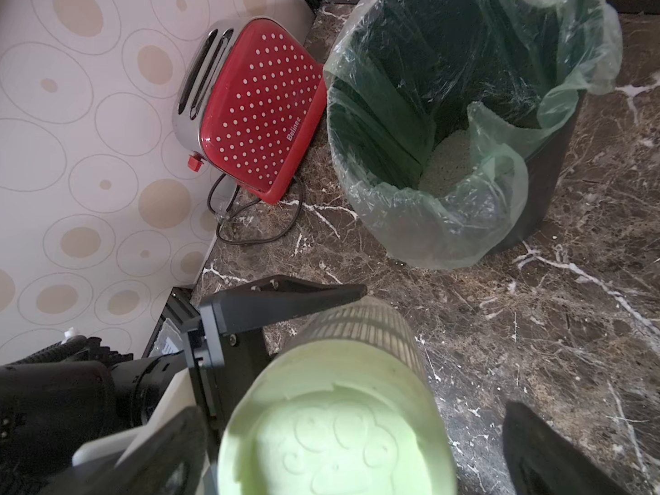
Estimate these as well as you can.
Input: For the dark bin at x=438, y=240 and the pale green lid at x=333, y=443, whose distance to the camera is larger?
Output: Between the dark bin at x=438, y=240 and the pale green lid at x=333, y=443, the one lying at greater depth is the dark bin.
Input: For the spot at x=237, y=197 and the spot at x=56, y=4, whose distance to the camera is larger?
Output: Between the spot at x=237, y=197 and the spot at x=56, y=4, the one lying at greater depth is the spot at x=237, y=197.
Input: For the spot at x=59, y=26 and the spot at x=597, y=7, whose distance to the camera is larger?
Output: Between the spot at x=59, y=26 and the spot at x=597, y=7, the one lying at greater depth is the spot at x=59, y=26.
